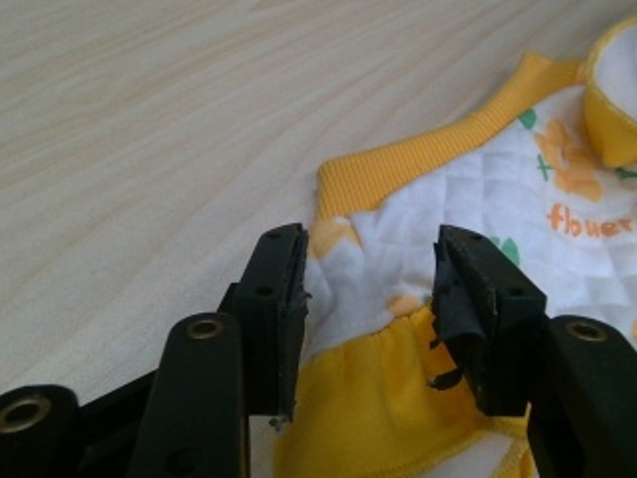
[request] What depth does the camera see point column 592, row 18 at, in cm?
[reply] Roughly 20.0 cm.
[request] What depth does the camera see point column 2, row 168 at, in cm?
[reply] Roughly 14.6 cm.
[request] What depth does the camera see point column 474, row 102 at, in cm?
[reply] Roughly 17.2 cm.
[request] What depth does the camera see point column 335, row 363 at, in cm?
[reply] Roughly 9.4 cm.
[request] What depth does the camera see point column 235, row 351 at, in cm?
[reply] Roughly 6.4 cm.
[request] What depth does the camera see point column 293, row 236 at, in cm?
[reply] Roughly 9.6 cm.
